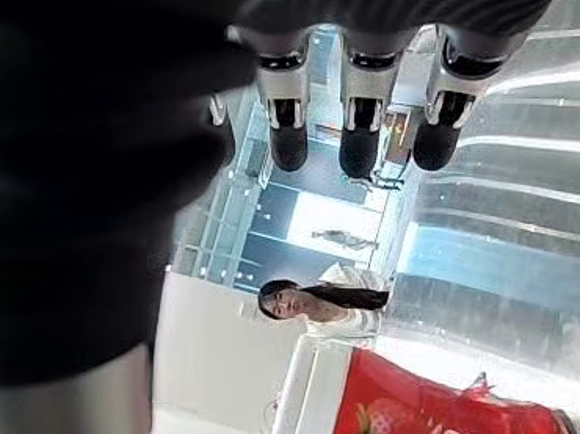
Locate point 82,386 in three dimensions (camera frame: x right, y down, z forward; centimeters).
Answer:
(-2.9, 2.4, 6.4)

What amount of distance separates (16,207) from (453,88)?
13.9 cm

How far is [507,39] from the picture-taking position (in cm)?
11.0

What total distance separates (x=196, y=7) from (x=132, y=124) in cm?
1.5

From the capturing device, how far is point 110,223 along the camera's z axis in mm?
57

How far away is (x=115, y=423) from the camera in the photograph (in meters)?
0.069

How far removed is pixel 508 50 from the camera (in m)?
0.120

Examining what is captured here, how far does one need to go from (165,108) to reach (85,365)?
0.036 m

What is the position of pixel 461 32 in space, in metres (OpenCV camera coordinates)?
(0.038, -0.041, 0.108)

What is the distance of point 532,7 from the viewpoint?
0.096 meters

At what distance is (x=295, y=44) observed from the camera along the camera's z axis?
0.137 meters

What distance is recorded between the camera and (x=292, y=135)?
194 mm

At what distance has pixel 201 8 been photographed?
0.055 m

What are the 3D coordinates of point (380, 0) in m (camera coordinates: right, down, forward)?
(0.017, -0.040, 0.092)

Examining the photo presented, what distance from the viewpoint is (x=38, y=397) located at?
0.204 ft
